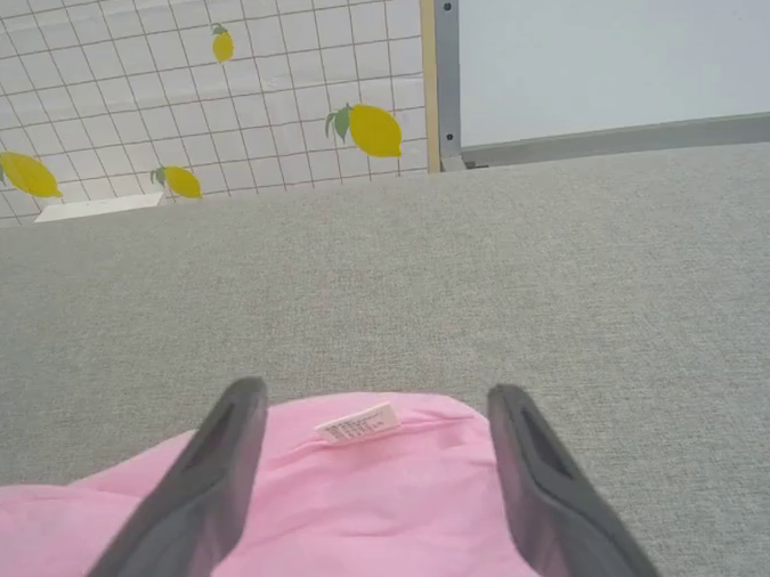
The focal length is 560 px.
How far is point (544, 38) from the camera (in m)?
0.877
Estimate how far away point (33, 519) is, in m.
0.216
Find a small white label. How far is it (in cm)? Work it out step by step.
Position in the image: (373, 422)
Edges: (323, 438), (396, 413)
Size in pixels = sqrt((396 - 323)^2 + (438 - 413)^2) = 77 px
Real size: about 3.0 cm
Depth = focal length * real size / size in pixels = 560 * 3.0 / 77 = 21.8 cm
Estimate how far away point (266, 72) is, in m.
0.769
